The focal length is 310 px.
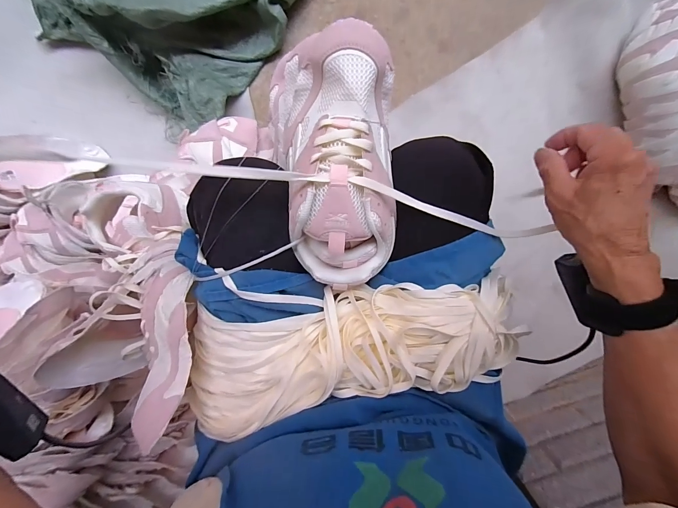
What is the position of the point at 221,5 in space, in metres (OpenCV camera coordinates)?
(-0.226, -0.478, 0.600)

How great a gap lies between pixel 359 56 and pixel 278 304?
0.244 m

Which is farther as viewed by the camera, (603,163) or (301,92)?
(301,92)

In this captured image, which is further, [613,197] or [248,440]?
[248,440]

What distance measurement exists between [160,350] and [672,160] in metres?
0.937

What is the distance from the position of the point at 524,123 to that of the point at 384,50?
1.868 feet

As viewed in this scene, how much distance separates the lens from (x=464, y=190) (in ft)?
1.139

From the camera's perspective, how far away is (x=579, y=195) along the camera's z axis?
249mm

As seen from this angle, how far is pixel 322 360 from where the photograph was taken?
1.047ft

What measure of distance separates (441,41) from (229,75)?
1.600 feet

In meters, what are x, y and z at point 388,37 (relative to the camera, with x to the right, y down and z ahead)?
(0.113, -0.494, 0.710)

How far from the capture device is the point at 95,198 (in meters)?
0.446

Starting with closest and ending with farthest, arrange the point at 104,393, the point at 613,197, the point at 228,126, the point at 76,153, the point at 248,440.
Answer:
the point at 613,197, the point at 248,440, the point at 228,126, the point at 104,393, the point at 76,153

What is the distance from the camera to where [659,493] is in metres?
0.239

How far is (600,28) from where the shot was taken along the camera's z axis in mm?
691

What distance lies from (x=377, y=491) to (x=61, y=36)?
100.2 centimetres

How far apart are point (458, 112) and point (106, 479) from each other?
107.5 centimetres

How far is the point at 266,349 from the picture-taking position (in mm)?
324

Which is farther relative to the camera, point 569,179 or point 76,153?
point 76,153

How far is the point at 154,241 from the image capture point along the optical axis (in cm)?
46.7

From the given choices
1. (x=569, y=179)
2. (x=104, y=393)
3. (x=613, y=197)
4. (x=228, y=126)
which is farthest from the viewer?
(x=104, y=393)

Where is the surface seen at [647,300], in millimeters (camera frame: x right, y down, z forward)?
(226, 34, 229)

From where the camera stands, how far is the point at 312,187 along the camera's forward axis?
280 millimetres
